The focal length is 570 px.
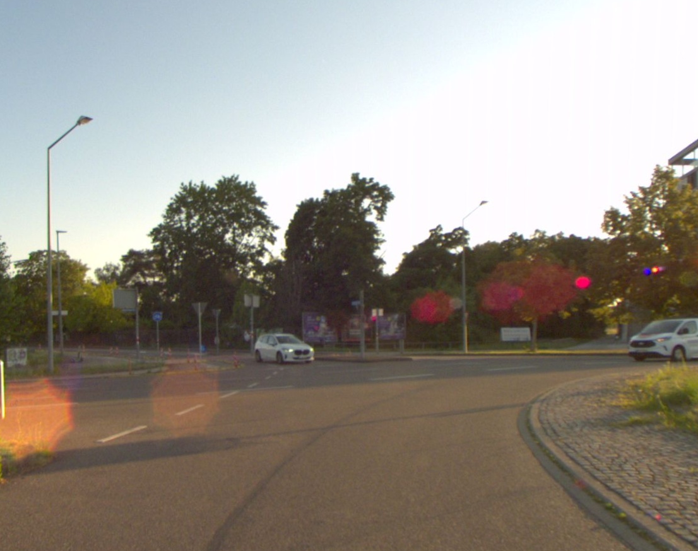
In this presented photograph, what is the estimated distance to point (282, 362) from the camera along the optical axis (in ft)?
95.2

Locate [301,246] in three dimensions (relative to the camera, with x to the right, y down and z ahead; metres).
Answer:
(-4.88, -2.63, 54.51)

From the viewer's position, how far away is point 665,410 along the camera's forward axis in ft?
32.7

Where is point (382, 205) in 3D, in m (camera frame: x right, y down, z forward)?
(2.40, -5.91, 51.94)

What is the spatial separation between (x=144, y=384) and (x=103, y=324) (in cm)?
5884

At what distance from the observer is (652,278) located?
138 feet

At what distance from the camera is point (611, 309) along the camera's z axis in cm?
4599

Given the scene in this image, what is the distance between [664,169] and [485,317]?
28951 mm

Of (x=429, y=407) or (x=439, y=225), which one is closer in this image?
(x=429, y=407)

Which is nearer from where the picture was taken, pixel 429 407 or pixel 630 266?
pixel 429 407

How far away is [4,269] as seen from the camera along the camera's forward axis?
27299 millimetres

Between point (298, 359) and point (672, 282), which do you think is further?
point (672, 282)

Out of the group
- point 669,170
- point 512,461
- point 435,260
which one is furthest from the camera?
point 435,260

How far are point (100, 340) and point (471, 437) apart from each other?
241 ft

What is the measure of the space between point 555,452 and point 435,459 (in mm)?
1583

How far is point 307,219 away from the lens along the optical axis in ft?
180

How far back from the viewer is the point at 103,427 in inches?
387

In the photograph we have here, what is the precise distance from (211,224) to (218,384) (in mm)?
50488

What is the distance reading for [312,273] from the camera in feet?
170

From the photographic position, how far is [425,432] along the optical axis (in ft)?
30.4

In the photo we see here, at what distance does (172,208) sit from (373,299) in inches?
1109

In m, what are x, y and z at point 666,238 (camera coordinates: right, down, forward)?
(21.10, -2.25, 43.44)

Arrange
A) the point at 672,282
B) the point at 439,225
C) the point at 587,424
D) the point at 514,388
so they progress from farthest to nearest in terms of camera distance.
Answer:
the point at 439,225, the point at 672,282, the point at 514,388, the point at 587,424
